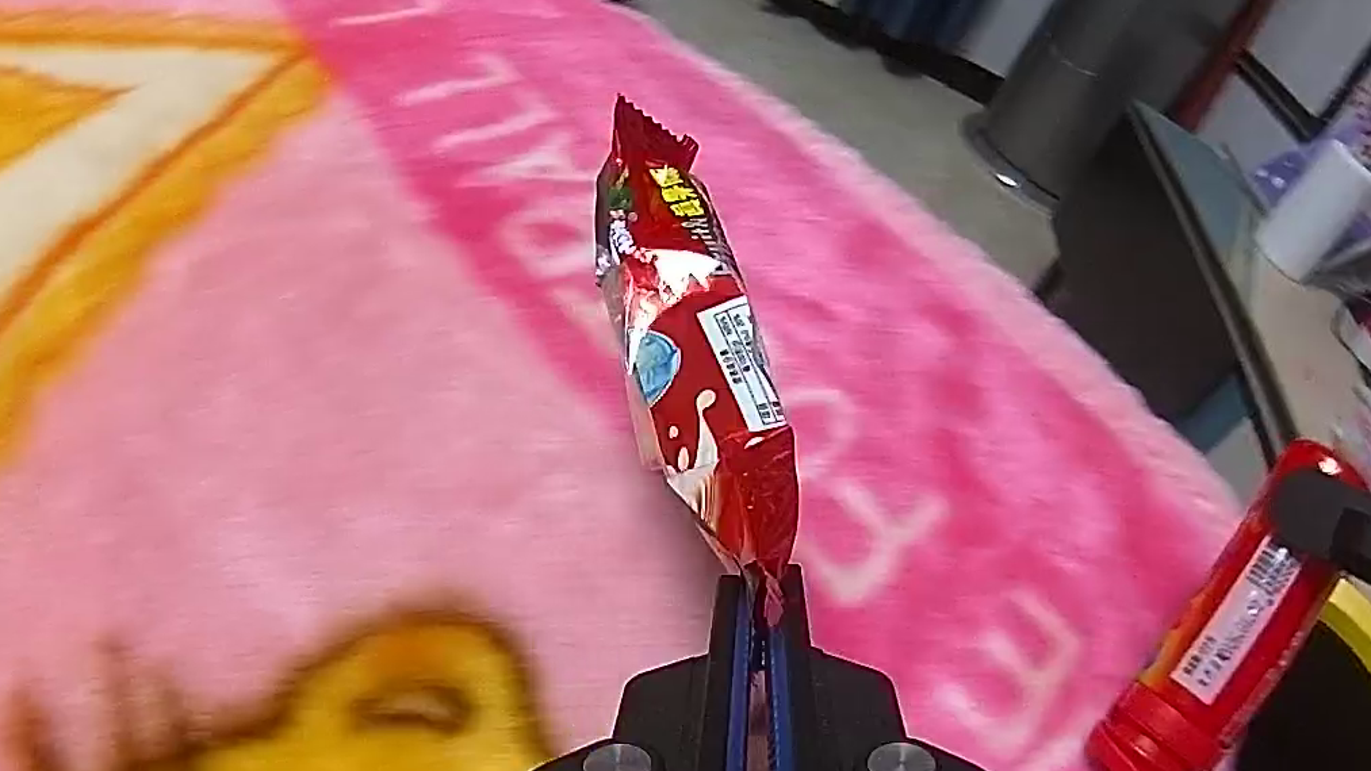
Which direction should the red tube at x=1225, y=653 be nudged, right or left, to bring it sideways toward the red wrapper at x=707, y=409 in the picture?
Left

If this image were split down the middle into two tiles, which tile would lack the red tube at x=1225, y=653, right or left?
Left

